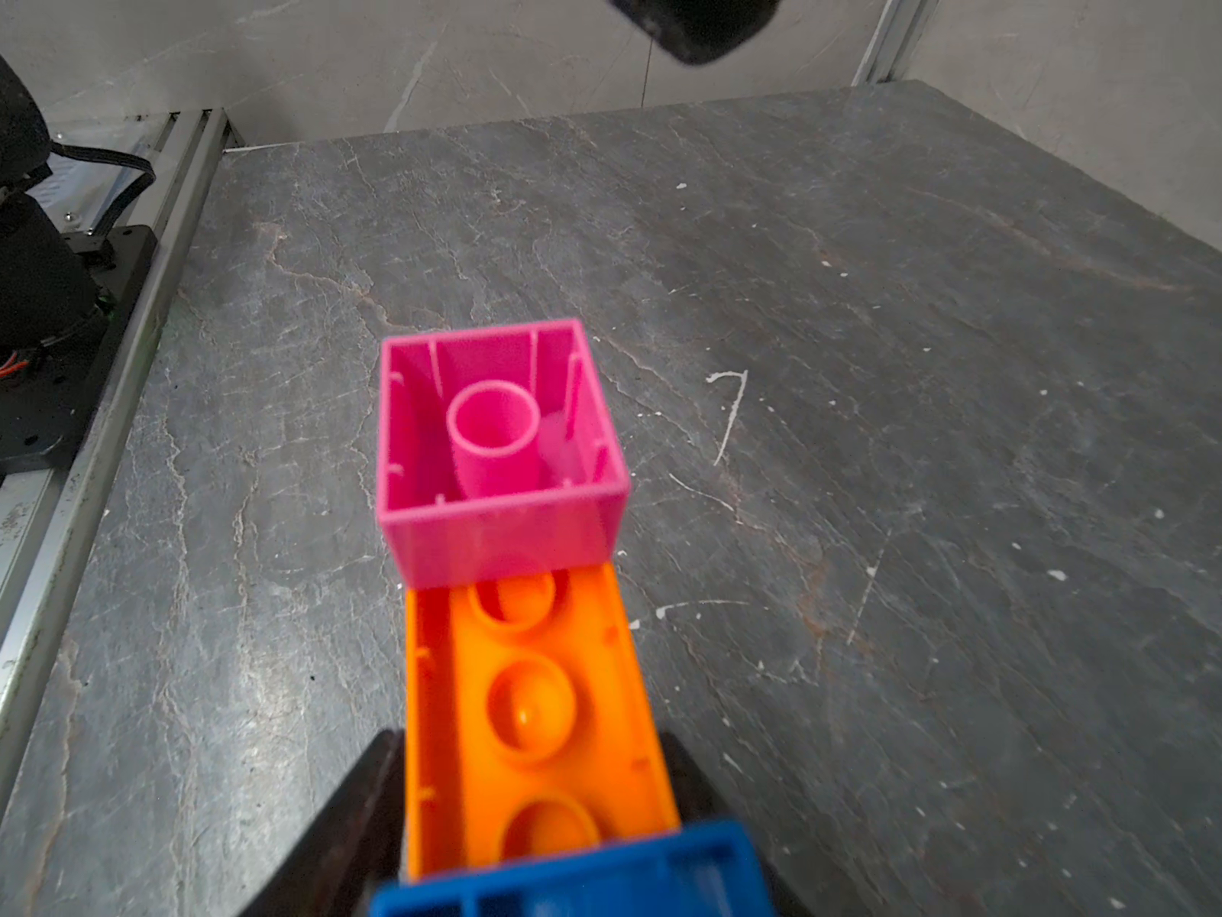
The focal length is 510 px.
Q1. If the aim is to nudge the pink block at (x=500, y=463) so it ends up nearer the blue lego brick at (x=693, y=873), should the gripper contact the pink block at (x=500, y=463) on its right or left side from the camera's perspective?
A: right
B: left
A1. B: left

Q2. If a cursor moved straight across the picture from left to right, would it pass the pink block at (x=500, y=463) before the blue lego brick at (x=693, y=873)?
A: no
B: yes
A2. B: yes

